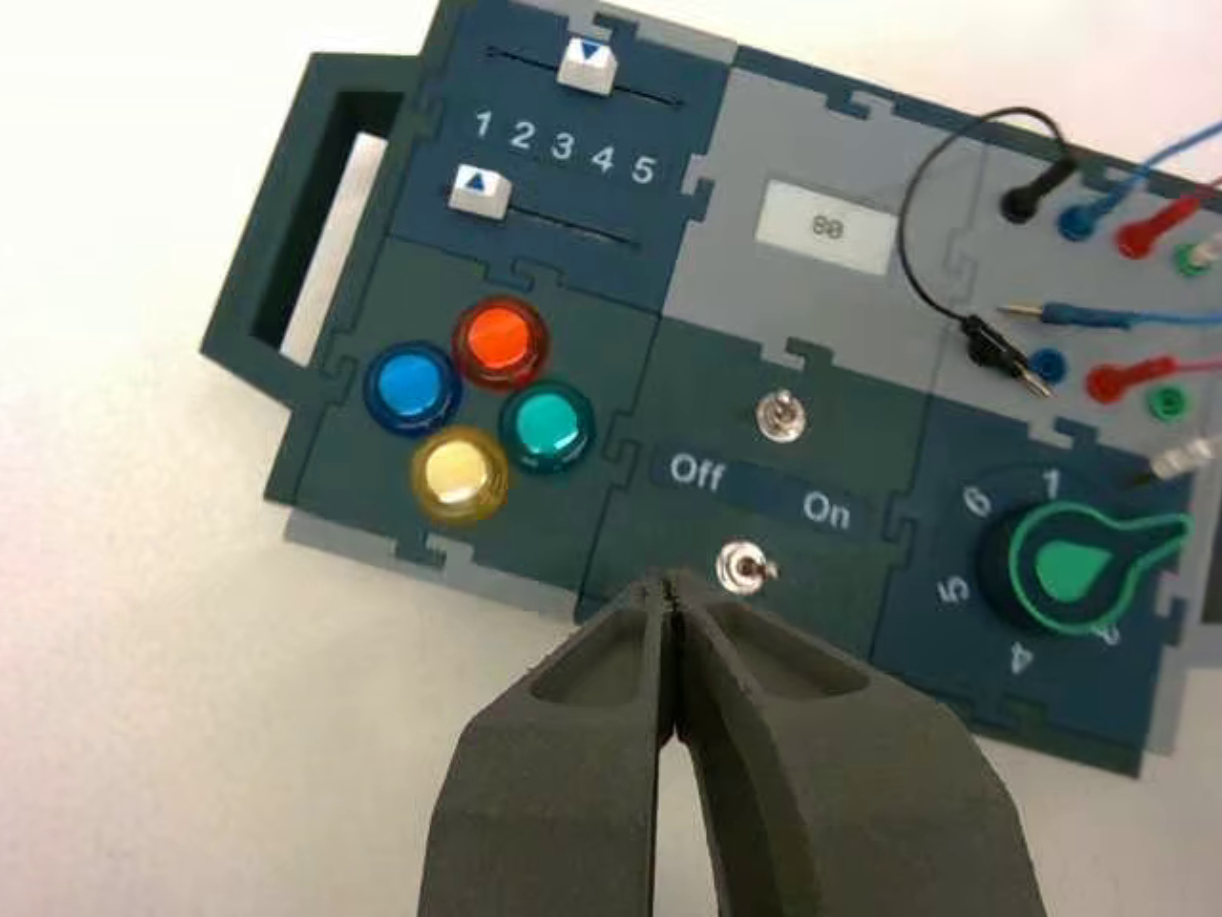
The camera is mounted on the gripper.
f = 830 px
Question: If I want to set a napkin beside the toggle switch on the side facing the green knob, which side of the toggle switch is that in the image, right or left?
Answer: Right.

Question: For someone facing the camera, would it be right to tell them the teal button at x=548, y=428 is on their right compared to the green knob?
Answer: Yes.

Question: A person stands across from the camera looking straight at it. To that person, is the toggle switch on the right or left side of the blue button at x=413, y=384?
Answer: Left.

